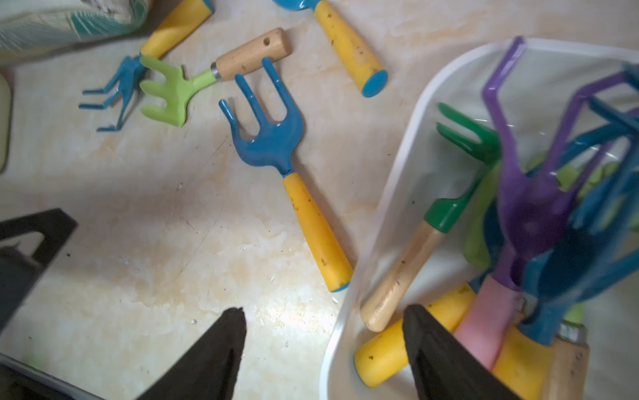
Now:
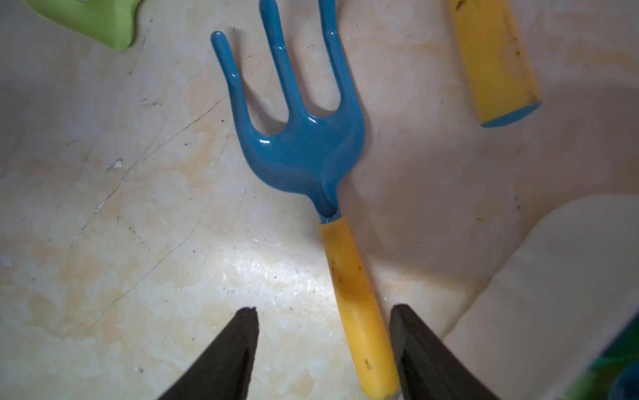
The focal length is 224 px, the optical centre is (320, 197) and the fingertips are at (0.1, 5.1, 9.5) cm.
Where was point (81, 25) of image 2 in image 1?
[164, 118]
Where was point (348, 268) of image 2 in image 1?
[301, 201]
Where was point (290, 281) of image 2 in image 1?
[278, 231]
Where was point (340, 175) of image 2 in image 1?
[291, 150]
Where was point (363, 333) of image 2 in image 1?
[317, 241]
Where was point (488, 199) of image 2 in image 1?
[390, 140]
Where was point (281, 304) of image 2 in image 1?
[275, 249]
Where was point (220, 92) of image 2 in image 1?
[227, 130]
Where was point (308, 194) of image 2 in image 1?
[273, 165]
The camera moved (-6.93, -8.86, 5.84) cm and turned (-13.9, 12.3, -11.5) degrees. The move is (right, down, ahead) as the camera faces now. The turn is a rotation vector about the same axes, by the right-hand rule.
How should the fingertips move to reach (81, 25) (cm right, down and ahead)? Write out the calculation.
In image 1: (164, 118)
Lens distortion: small
Corrected for the turn = (164, 118) rotated by (13.9, -12.3, 11.5) degrees = (76, -28)
Parallax in y = -28 - 25 = -53 px
Pixels from centre = -28 - 197 = -225 px
Depth = (focal length * move down - pixels from centre * move ahead) / parallax = (224 * (-8.86) - (-225) * 5.84) / (-53) = (-1984.64 - (-1314)) / (-53) = -670.64 / (-53) = 12.7 cm
Right of the camera: about -13.6 cm
Down from the camera: about -9.1 cm
From the fingertips = (right, down, depth) - fingertips = (-13.6, -9.1, 12.7) - (0.1, 5.1, 9.5) = (-13.7, -14.2, 3.2) cm
Between the fingers? no
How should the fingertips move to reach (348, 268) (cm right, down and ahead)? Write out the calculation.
In image 1: (301, 201)
Lens distortion: small
Corrected for the turn = (301, 201) rotated by (13.9, -12.3, 11.5) degrees = (255, 136)
Parallax in y = 136 - 268 = -132 px
Pixels from centre = 136 - 197 = -61 px
Depth = (focal length * move down - pixels from centre * move ahead) / parallax = (224 * (-8.86) - (-61) * 5.84) / (-132) = (-1984.64 - (-356.24)) / (-132) = -1628.4 / (-132) = 12.3 cm
Right of the camera: about 1.5 cm
Down from the camera: about 3.6 cm
From the fingertips = (right, down, depth) - fingertips = (1.5, 3.6, 12.3) - (0.1, 5.1, 9.5) = (1.4, -1.5, 2.8) cm
Between the fingers? no
